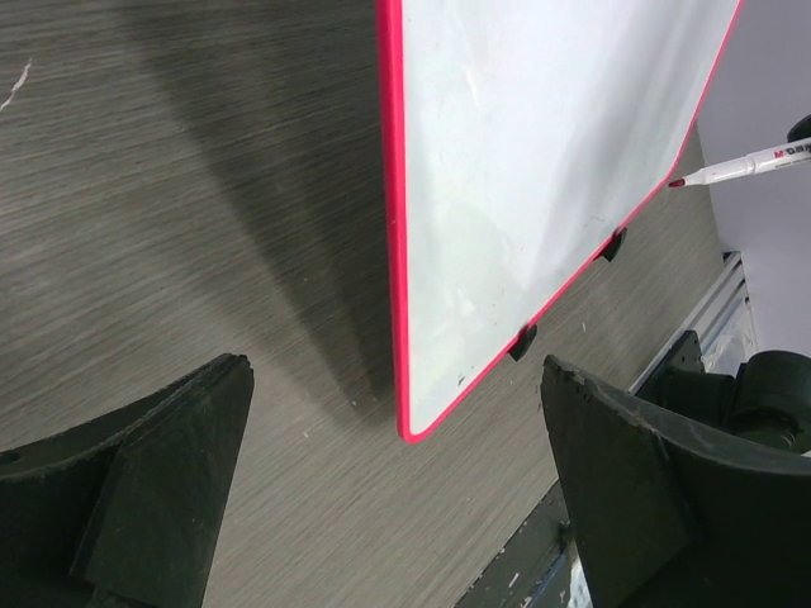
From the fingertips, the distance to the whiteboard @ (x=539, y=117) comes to 14.0 centimeters.
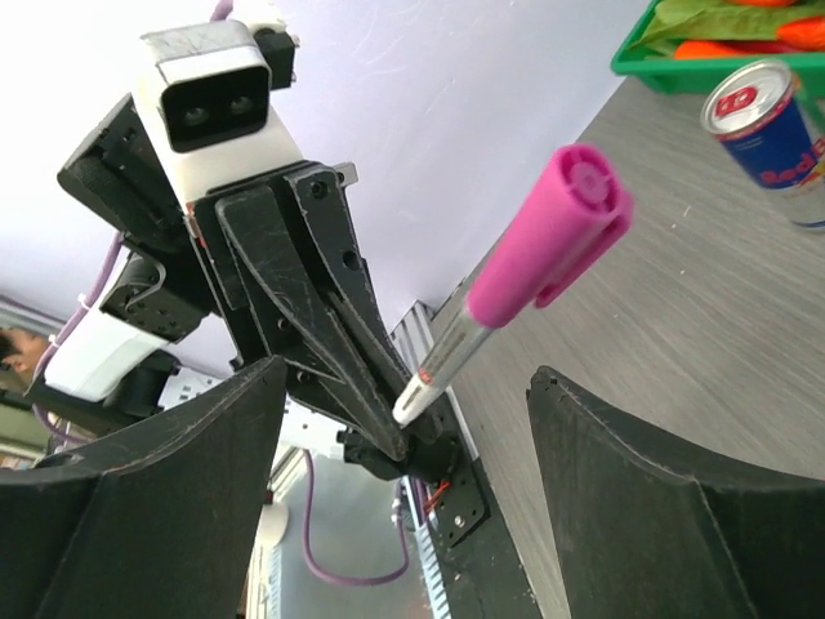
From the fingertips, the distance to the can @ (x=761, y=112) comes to 29.2 centimeters.
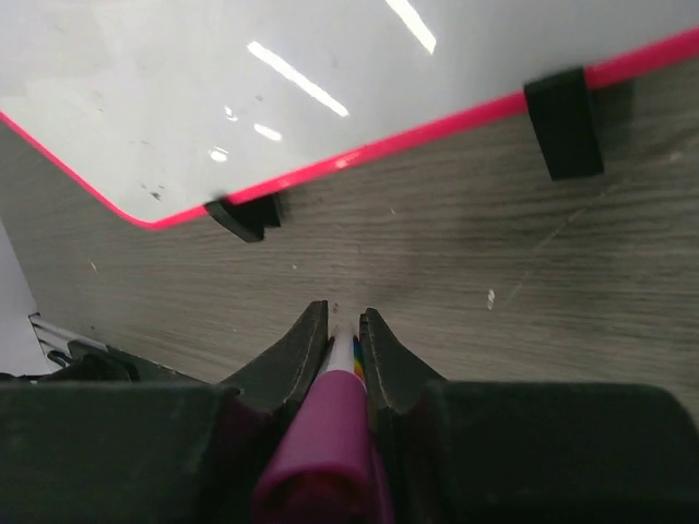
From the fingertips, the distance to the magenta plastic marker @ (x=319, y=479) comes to 9.2 centimeters.
